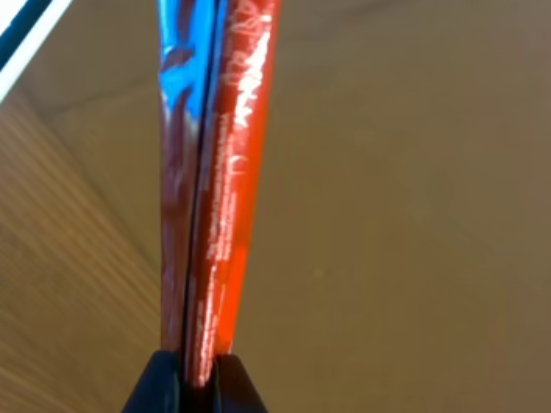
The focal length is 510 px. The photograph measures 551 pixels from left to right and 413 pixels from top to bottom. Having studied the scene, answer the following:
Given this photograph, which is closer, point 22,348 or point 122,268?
point 22,348

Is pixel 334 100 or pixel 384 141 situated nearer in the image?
pixel 334 100

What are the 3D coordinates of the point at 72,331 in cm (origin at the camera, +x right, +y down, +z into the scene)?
(-10.3, 6.3, 24.6)

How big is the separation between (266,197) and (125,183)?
92 millimetres

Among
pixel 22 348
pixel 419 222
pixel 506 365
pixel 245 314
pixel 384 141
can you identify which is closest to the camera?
pixel 22 348

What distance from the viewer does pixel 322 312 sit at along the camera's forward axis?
435 mm

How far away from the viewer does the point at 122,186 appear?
0.32 metres

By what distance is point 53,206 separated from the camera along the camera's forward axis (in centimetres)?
25.2

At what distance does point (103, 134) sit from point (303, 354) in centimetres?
29.7

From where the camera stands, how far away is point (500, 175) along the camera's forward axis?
12.72 inches

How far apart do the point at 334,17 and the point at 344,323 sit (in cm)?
27.9

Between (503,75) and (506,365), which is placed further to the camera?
(506,365)

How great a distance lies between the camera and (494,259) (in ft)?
1.26

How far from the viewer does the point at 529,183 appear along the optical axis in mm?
328

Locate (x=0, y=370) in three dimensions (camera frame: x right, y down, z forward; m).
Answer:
(-0.113, 0.068, 0.196)

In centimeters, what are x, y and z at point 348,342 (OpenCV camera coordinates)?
(6.4, 12.2, 47.2)

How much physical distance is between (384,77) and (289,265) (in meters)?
0.17

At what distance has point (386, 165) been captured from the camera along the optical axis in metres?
0.32

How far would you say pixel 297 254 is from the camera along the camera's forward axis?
0.38 m

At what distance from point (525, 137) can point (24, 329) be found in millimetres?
281

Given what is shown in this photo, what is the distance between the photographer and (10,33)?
0.14 meters

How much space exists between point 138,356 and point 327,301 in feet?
0.57

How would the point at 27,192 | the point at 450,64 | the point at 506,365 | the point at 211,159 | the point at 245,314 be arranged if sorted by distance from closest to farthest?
the point at 211,159
the point at 27,192
the point at 450,64
the point at 245,314
the point at 506,365
